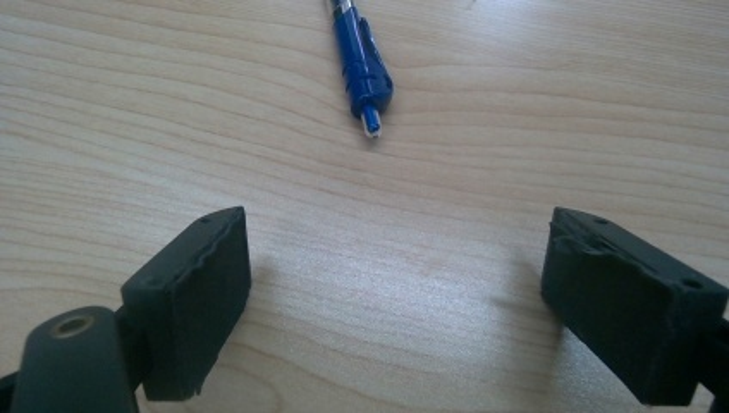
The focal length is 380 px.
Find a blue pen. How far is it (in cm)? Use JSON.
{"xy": [365, 74], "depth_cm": 12.9}
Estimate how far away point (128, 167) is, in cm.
12.2
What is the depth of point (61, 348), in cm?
5.2
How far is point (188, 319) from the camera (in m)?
0.064
